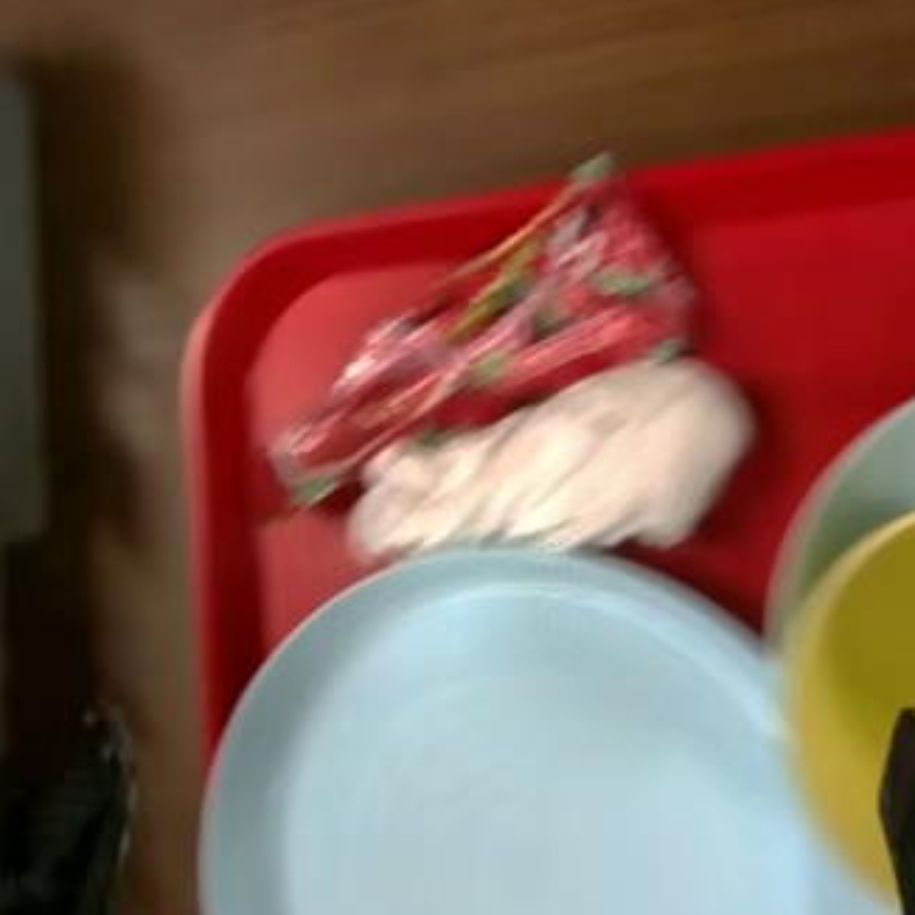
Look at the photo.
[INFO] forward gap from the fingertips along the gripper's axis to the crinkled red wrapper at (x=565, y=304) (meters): 0.164
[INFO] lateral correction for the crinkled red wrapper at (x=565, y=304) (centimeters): right by 1.5
